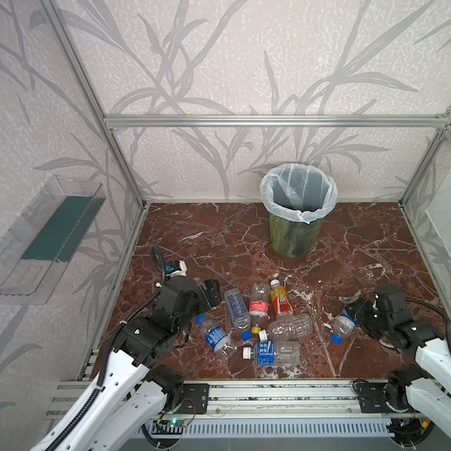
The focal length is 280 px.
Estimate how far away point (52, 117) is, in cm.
76.3
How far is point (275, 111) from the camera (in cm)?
97.1
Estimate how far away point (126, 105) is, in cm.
94.5
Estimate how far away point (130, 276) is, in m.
1.006
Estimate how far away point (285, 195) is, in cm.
105.6
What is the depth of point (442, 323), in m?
0.898
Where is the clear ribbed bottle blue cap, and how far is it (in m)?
(238, 307), 0.865 m
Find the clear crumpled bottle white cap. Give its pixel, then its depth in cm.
(301, 325), 83.1 cm
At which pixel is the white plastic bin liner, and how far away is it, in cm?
(304, 192), 103.9 cm
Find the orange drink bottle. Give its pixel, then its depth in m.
(282, 305), 0.866 m
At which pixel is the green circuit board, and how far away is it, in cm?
(176, 421), 71.9 cm
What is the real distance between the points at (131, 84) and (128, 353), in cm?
81.3
